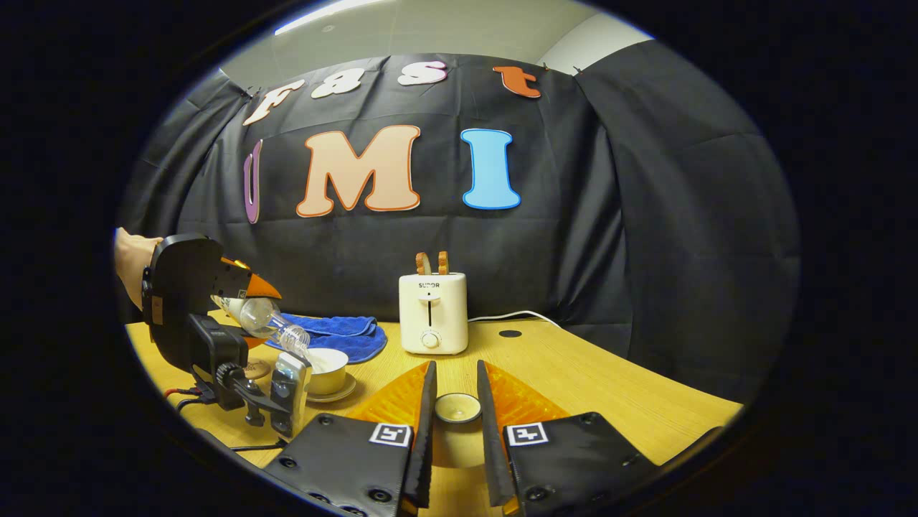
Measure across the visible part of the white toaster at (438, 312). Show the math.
True size ≈ 12.9 cm
Opposite edges: (399, 314), (466, 312)
Size in the image = √((466 - 399)² + (314 - 312)²) = 67 px
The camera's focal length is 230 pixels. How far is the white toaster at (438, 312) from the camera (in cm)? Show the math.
Distance from the camera = focal length · true size / size in the image = 230 · 12.9 / 67 = 44.3 cm
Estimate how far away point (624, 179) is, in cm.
54.8
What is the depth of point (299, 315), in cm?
63.3
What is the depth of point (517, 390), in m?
0.100
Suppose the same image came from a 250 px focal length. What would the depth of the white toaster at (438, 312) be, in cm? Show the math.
Distance from the camera = focal length · true size / size in the image = 250 · 12.9 / 67 = 48.1 cm
